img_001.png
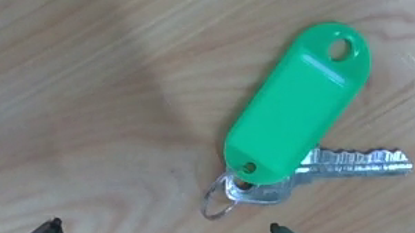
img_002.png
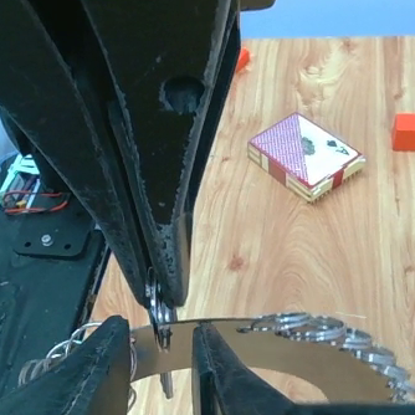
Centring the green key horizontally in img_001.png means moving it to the left.
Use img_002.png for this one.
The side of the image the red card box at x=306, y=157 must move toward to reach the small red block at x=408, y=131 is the right.
